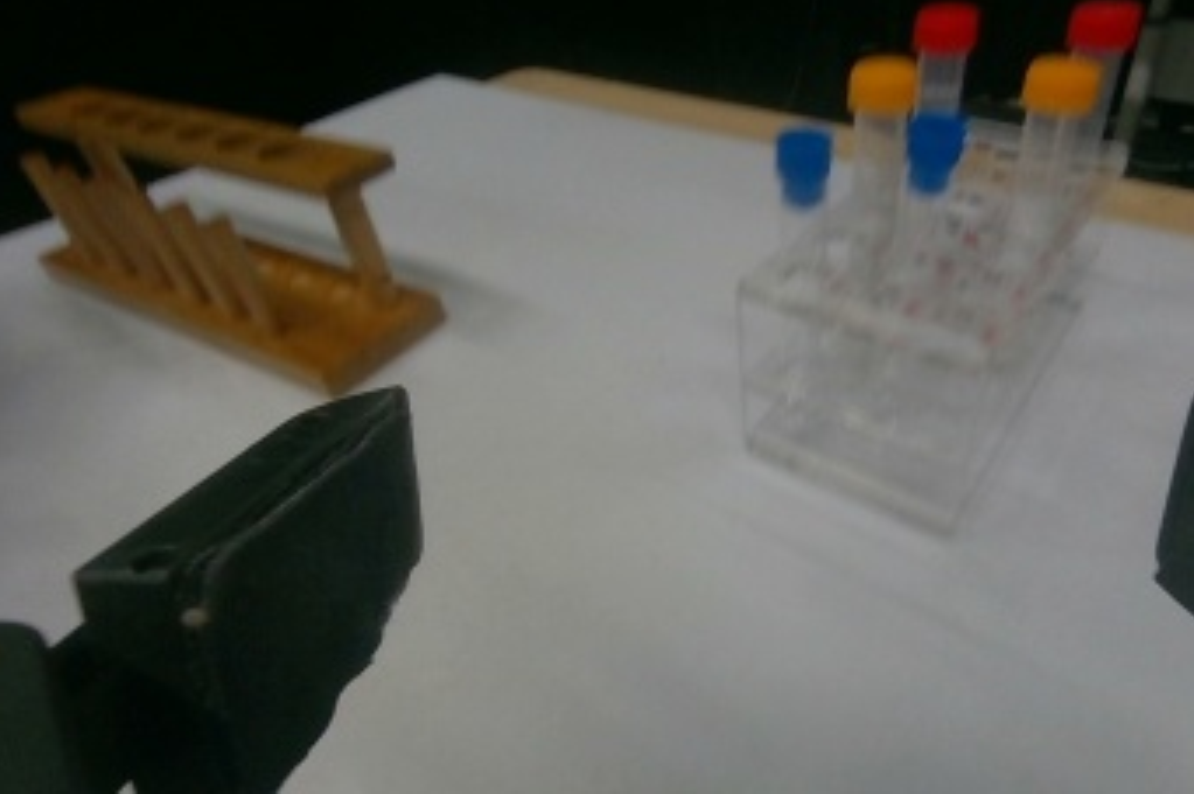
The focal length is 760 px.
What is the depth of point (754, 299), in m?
0.238
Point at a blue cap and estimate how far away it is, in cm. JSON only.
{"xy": [936, 131], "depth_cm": 21.0}
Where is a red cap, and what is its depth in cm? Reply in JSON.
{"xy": [1104, 15], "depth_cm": 25.2}
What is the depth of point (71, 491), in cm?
28.9
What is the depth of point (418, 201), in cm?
47.0
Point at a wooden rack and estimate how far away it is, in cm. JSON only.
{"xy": [316, 316], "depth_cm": 34.6}
